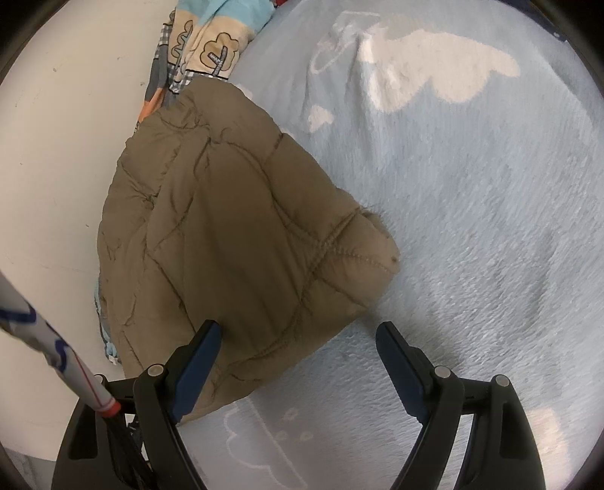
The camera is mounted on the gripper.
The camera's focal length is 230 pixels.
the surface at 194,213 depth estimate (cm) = 13
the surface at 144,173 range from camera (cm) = 19
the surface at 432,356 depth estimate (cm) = 10
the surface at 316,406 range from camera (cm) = 14
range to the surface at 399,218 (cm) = 12
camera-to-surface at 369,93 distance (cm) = 13
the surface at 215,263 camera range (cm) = 12
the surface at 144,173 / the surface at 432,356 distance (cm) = 28
